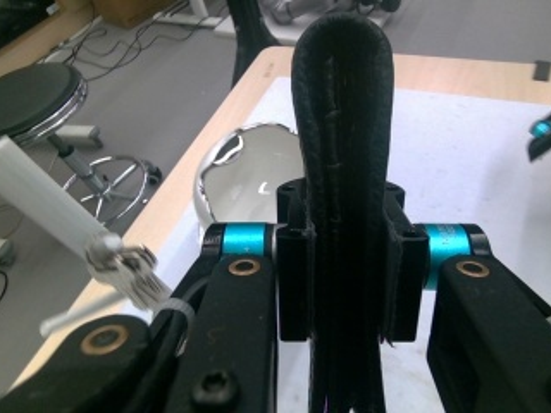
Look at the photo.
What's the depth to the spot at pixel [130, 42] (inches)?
86.3 inches.

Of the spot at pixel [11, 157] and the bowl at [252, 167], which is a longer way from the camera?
The bowl at [252, 167].

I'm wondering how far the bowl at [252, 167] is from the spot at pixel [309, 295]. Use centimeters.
31.8 centimeters.

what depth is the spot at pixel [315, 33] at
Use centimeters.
7.8 centimeters.

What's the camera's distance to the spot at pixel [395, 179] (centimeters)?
42.8 centimeters.

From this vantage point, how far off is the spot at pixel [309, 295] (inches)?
3.4 inches.

